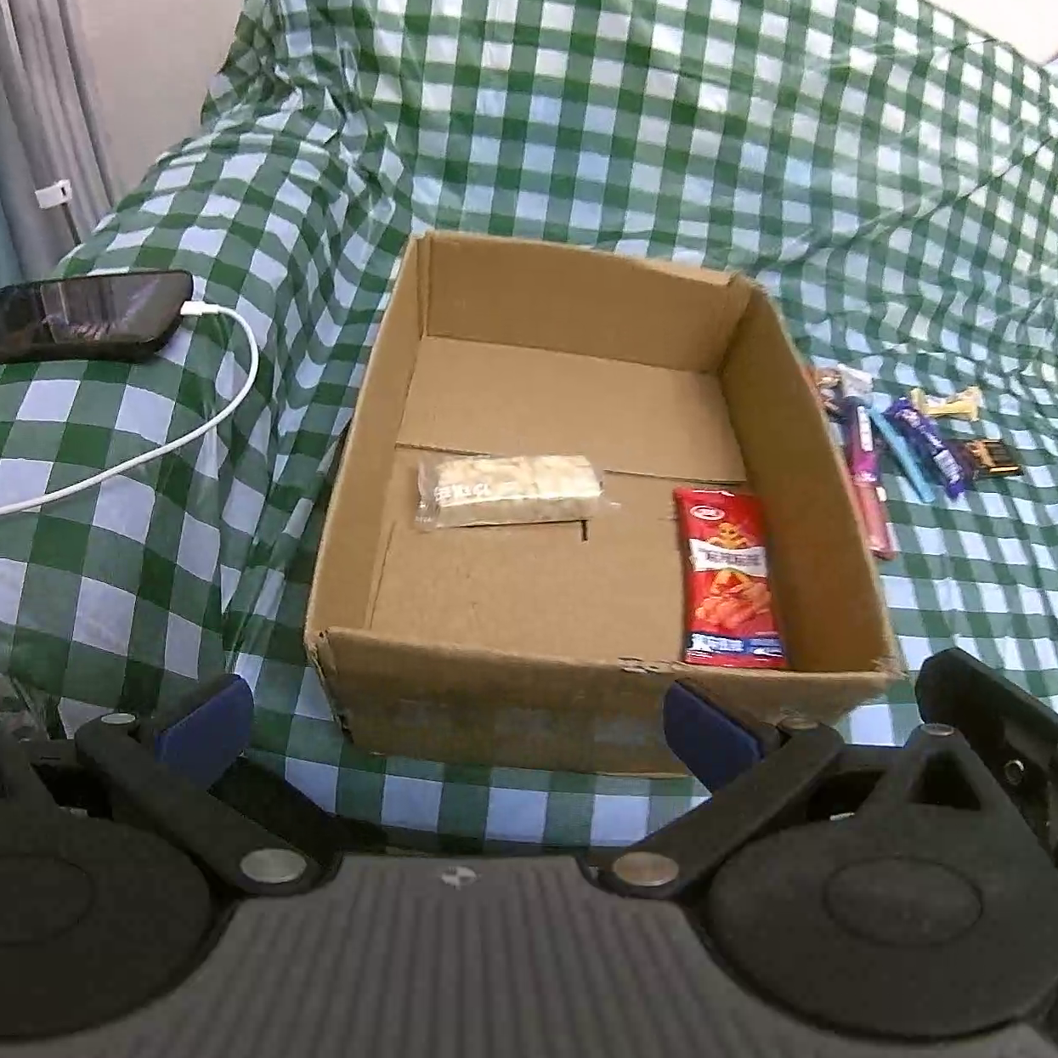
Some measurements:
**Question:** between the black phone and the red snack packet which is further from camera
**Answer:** red snack packet

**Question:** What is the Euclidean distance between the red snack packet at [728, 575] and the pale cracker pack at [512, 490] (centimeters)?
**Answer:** 14.6

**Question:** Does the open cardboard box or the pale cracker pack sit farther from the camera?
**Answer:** pale cracker pack

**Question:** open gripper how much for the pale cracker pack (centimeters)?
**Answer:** 4.4

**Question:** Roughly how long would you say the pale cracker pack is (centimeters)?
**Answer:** 11.5

